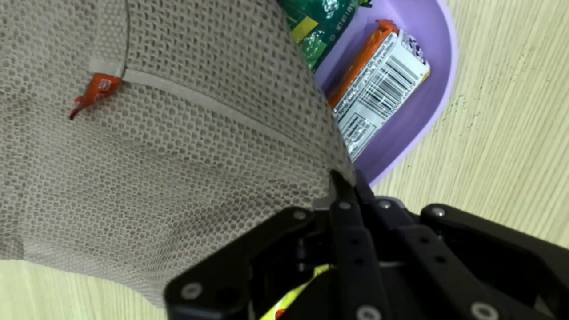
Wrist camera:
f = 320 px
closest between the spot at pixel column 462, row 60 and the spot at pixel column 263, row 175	The spot at pixel column 263, row 175.
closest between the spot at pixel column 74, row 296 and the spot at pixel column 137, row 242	The spot at pixel column 137, row 242.
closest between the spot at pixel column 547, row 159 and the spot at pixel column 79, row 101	The spot at pixel column 79, row 101.
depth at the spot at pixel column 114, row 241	21.7 cm.
